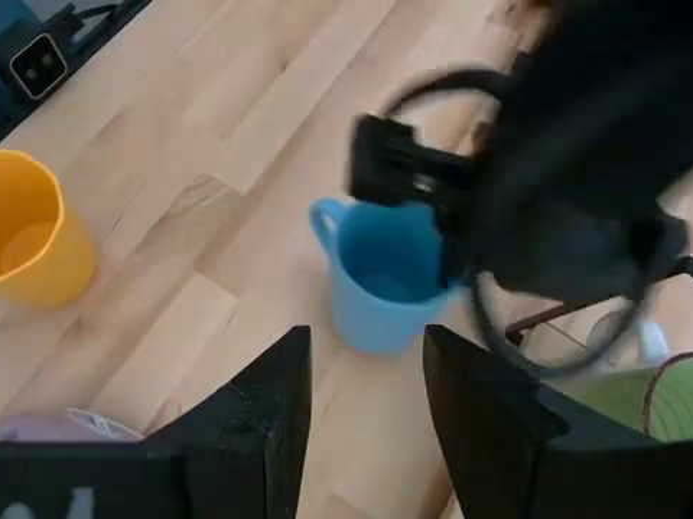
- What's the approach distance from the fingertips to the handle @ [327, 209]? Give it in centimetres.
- 22.0 centimetres
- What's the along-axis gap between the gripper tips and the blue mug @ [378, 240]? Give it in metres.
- 0.235 metres
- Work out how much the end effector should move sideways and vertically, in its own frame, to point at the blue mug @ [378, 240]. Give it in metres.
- Right: 0.026 metres and down: 0.051 metres
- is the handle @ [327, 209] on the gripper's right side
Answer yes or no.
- No
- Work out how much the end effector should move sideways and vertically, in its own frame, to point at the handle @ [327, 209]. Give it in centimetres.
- Left: 1.2 centimetres and down: 2.4 centimetres
